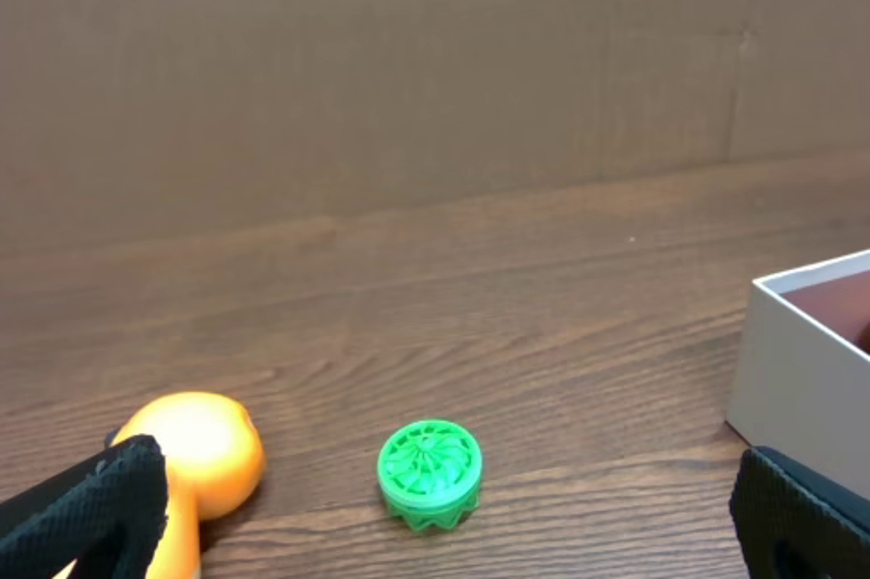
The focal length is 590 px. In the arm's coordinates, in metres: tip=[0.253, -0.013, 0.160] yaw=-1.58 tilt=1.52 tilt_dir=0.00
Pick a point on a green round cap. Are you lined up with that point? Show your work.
Green round cap: at (428, 455)
Where the gripper would land if lowered straight down: below the picture
Gap right in the picture ≈ -0.023 m
Gap up in the picture ≈ 0.136 m
Picture right, in the arm's axes = (cos(yaw), sin(yaw)) = (cos(-1.58), sin(-1.58)) = (-0.009, -1.000)
Picture up, in the arm's axes = (-sin(yaw), cos(yaw)) = (1.000, -0.009)
Move = gap right * picture right + gap up * picture up = -0.023 * (-0.009, -1.000) + 0.136 * (1.000, -0.009) = (0.136, 0.022) m
Target = tip + move = (0.253, -0.013) + (0.136, 0.022) = (0.389, 0.009) m
Distance to move = sqrt(0.136^2 + 0.022^2) = 0.138 m
Lined up (within 0.02 m)? 0.138 >= 0.02, so no
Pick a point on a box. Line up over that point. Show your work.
Box: at (824, 407)
Where the gripper would land if lowered straight down: below the picture
Gap right in the picture ≈ 0.149 m
Gap up in the picture ≈ 0.118 m
Picture right, in the arm's axes = (cos(yaw), sin(yaw)) = (cos(-1.58), sin(-1.58)) = (-0.009, -1.000)
Picture up, in the arm's axes = (-sin(yaw), cos(yaw)) = (1.000, -0.009)
Move = gap right * picture right + gap up * picture up = 0.149 * (-0.009, -1.000) + 0.118 * (1.000, -0.009) = (0.117, -0.150) m
Target = tip + move = (0.253, -0.013) + (0.117, -0.150) = (0.370, -0.163) m
Distance to move = sqrt(0.117^2 + (-0.150)^2) = 0.190 m
Lined up before moving (within 0.02 m)? 0.190 >= 0.02, so no
